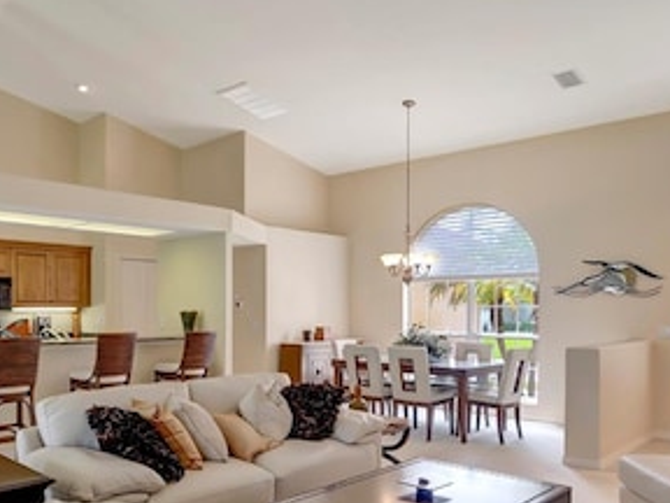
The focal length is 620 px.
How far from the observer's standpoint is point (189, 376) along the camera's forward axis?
6.10 metres

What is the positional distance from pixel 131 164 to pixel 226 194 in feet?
4.45

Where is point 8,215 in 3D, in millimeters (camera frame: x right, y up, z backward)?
(-3015, 323, -5413)

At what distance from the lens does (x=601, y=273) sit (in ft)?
23.6

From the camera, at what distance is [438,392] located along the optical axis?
20.6 ft

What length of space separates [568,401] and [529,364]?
4.63ft

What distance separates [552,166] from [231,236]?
12.3 feet

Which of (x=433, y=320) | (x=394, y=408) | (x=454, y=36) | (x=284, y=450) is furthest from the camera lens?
(x=433, y=320)

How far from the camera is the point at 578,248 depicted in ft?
24.2

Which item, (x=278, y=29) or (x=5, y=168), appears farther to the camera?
(x=5, y=168)

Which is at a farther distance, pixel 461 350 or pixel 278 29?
pixel 461 350

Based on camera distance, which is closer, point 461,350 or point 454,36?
point 454,36

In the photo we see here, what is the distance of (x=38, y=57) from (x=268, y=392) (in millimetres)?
4718

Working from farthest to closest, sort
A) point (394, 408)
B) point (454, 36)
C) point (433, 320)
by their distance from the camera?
point (433, 320) → point (394, 408) → point (454, 36)

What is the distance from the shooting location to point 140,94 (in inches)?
283

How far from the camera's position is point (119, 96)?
23.9 feet

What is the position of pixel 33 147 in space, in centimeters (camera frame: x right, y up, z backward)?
(-388, 130, -767)

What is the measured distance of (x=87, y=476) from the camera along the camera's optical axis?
264 cm

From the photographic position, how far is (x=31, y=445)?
306 centimetres

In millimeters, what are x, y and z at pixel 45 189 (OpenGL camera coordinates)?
(-2504, 518, -5128)

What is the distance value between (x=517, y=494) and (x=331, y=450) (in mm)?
1202

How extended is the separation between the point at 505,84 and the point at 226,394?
13.8 feet

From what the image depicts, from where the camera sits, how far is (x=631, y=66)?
6024 mm
